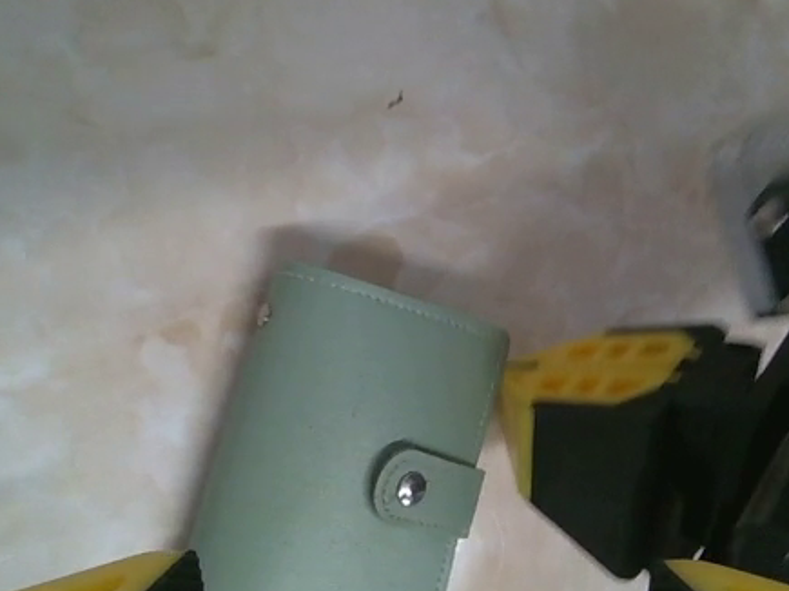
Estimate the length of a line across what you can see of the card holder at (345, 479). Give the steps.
Real span: about 7.8 cm
Opposite edges: (219, 447), (471, 522)
Span in the image = sqrt((471 - 219)^2 + (522 - 447)^2) = 263 px
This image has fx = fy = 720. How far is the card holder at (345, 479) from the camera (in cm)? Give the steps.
Depth = focal length * real span / span in the image = 720 * 7.8 / 263 = 21.4 cm
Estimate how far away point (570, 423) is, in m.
0.189
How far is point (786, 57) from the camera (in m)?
0.311
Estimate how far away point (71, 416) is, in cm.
18.1
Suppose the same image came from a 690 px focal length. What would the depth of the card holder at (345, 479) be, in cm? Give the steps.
Depth = focal length * real span / span in the image = 690 * 7.8 / 263 = 20.5 cm
